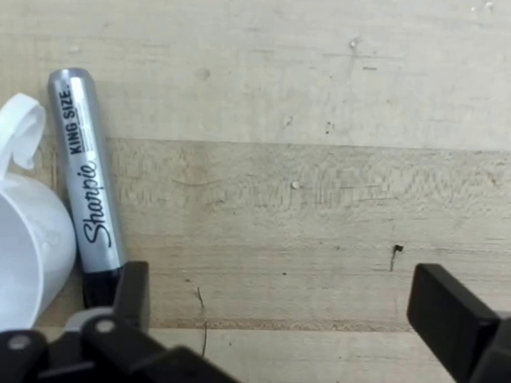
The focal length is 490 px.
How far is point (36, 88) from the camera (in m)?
0.23
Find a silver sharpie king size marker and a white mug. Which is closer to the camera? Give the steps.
Silver sharpie king size marker: at (89, 174), depth: about 21.2 cm
White mug: at (51, 246), depth: about 17.6 cm
Compare the depths: 17.6 < 21.2
Answer: white mug
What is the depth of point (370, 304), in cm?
24.5
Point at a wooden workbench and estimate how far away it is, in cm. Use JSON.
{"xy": [293, 222], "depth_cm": 23.9}
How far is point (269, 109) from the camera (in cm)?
23.3
